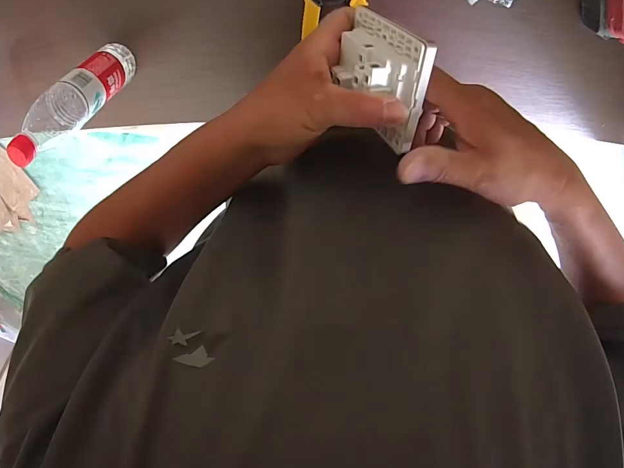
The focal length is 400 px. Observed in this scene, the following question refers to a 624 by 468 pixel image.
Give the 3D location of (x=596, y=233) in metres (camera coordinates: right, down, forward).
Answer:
(0.225, 0.003, 0.255)

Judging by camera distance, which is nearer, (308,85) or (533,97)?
(308,85)

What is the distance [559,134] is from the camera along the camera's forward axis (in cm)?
45.2

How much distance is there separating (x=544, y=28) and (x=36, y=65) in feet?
2.42

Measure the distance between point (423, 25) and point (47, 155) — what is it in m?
1.96

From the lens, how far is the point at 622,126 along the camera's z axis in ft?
1.37

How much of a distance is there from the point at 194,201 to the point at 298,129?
113 millimetres

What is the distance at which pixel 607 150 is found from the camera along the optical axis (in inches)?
17.41

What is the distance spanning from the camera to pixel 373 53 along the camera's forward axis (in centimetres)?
24.1

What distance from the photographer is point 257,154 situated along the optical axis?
0.28 meters

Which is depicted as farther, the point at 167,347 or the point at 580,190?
the point at 580,190

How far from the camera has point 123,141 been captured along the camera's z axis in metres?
1.57

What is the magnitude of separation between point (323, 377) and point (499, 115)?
0.656 ft

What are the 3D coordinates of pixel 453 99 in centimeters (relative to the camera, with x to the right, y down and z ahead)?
(9.5, -8.8, 24.2)

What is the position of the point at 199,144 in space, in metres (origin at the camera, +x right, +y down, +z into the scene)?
(-0.083, -0.066, 0.281)

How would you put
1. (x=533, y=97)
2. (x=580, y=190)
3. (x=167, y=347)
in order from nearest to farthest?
(x=167, y=347) → (x=580, y=190) → (x=533, y=97)

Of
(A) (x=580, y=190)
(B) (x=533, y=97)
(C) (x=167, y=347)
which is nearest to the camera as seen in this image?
(C) (x=167, y=347)

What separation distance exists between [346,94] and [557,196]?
0.537 feet

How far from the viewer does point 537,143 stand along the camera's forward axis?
24.4cm

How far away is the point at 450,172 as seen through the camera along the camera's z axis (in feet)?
0.78

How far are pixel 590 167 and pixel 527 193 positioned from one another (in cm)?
31.6

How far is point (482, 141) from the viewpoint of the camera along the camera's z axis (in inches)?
9.21
